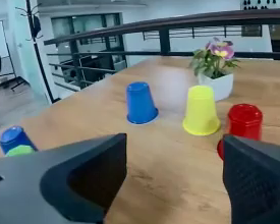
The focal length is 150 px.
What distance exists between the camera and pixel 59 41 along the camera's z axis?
1.857 metres

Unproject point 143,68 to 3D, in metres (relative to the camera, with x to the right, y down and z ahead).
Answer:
(0.015, -0.194, 0.688)

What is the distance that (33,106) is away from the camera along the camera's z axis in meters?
2.496

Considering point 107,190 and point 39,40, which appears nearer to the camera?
point 107,190

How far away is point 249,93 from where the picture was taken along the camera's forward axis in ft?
1.132

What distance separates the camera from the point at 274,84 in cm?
34.4

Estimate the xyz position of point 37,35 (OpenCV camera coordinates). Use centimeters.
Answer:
(-146.8, -92.1, 182.6)

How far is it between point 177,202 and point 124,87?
403 mm

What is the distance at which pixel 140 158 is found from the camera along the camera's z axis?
0.271 metres

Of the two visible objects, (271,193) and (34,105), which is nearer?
(271,193)

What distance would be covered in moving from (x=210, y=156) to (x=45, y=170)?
0.775 feet

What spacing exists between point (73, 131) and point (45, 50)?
2223 mm

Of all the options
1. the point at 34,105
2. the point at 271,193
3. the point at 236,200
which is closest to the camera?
the point at 271,193

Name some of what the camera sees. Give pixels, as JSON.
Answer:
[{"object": "green cup", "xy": [23, 151]}]

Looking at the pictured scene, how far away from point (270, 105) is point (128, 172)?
0.329m

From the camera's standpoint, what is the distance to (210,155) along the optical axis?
0.786ft

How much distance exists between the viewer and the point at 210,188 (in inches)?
7.74

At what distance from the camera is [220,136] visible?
26.3 centimetres
